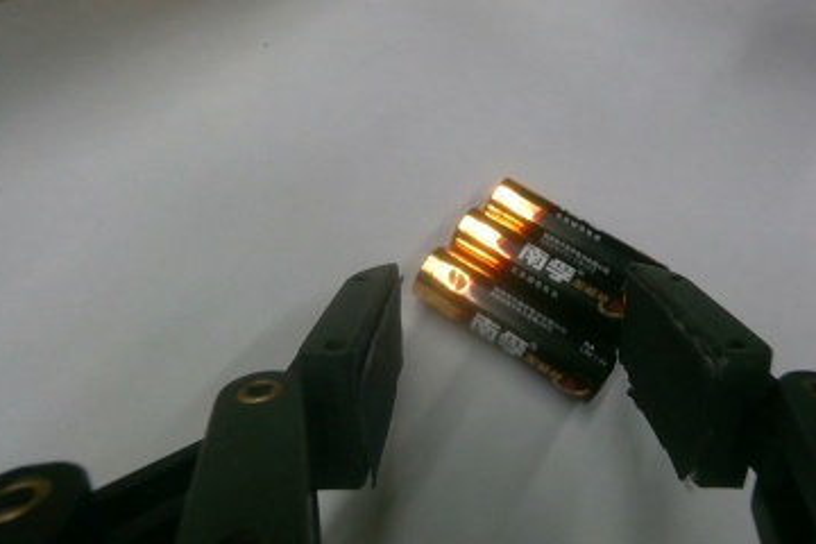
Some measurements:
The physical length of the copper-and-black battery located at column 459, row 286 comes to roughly 5 cm.
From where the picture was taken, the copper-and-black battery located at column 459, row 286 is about 12 cm away.
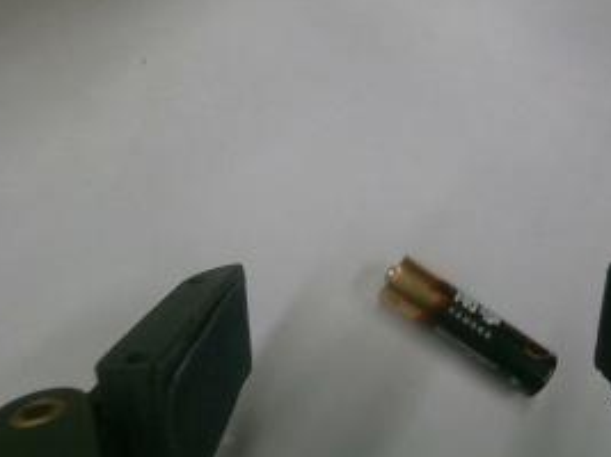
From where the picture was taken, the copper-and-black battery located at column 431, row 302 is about 13 cm away.
